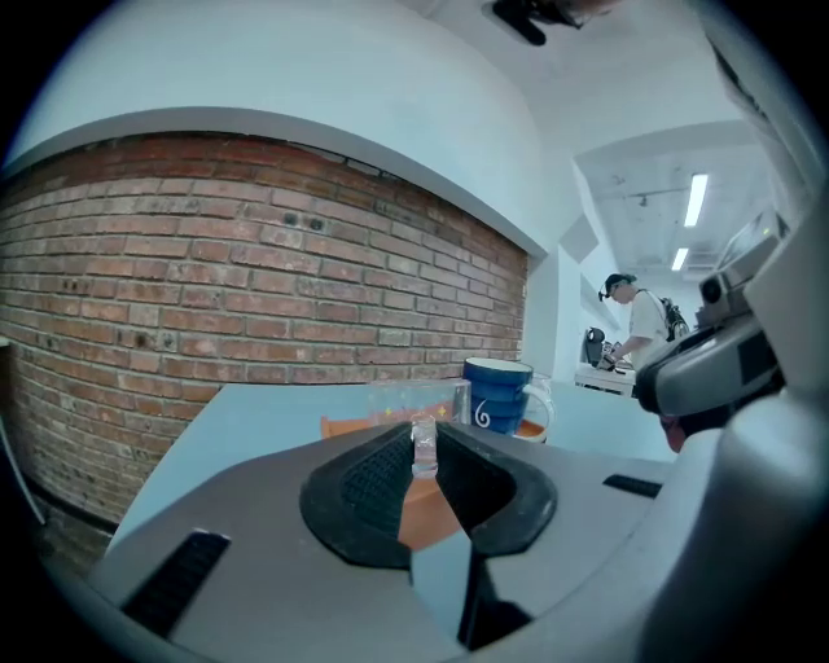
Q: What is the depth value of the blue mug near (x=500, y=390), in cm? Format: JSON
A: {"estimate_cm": 17}
